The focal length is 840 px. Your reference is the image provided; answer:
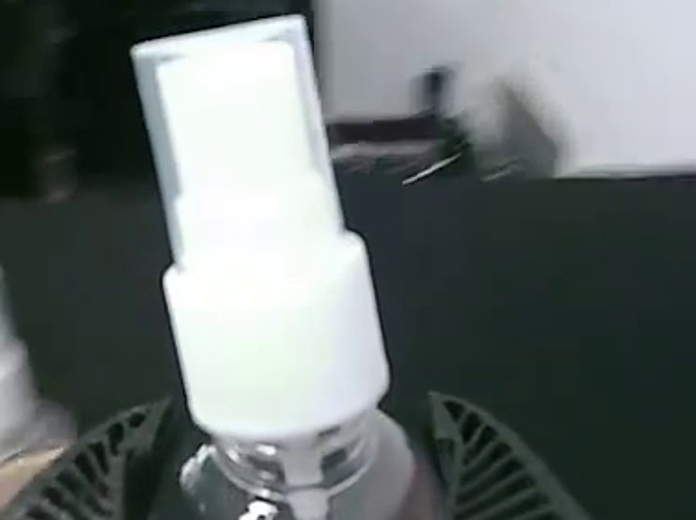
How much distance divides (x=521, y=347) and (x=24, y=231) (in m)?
0.250

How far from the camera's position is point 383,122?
5.048ft

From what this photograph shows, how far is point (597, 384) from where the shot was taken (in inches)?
13.75

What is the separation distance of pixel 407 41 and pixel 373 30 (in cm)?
8.0

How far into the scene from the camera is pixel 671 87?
34.82 inches

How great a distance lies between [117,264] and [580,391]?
8.66 inches

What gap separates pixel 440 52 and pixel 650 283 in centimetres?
125.1

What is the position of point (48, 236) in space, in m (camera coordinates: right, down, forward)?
(-0.151, -0.012, 0.417)

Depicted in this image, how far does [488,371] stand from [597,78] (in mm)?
766

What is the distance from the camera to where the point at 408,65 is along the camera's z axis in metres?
1.700

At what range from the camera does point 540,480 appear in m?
0.104

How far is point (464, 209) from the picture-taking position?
1.425ft

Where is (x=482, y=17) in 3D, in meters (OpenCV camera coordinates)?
(0.214, -0.388, 1.360)

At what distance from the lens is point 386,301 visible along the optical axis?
15.10 inches

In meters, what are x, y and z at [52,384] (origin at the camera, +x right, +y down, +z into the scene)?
(-0.123, 0.052, 0.344)

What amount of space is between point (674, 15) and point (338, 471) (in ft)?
2.837

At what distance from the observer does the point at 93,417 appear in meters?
0.330

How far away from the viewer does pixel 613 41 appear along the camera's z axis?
38.62 inches
